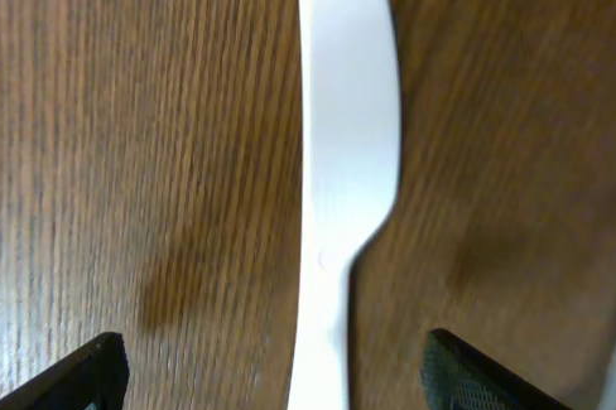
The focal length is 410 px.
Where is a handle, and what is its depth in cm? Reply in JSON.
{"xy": [319, 391], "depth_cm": 11.7}
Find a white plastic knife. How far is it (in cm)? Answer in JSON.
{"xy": [350, 86], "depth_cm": 9.1}
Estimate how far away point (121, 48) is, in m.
0.084
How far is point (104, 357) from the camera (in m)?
0.084
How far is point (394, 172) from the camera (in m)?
0.099
